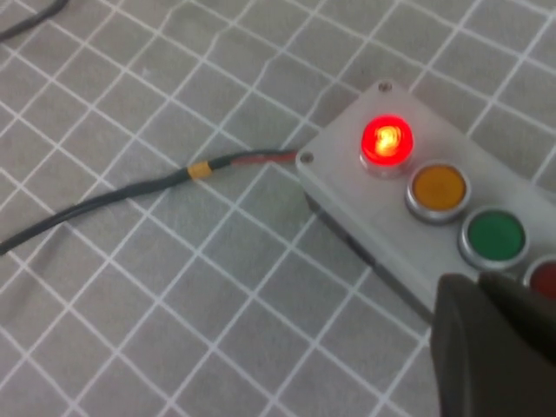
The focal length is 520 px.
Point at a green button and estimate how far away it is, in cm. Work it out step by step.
Pixel: (495, 232)
Endpoints: (496, 210), (496, 260)
Size in the image = 260 - 210 = 50 px
True size ~ 2.3 cm
Depth = focal length * true size / size in the image = 520 * 2.3 / 50 = 23.9 cm
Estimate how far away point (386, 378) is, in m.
0.296
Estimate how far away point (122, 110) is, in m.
0.398
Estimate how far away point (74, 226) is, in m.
0.370
